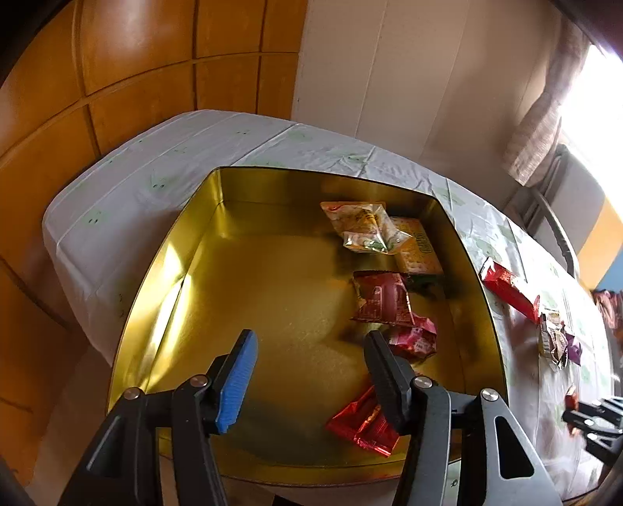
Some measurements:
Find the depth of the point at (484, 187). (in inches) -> 40.7 inches
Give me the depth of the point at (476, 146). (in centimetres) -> 90.5 centimetres
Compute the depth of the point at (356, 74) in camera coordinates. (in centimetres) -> 92.4 centimetres
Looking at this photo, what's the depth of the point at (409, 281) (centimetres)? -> 22.5 centimetres
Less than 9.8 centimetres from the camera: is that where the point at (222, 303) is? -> No
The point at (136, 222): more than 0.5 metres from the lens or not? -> No
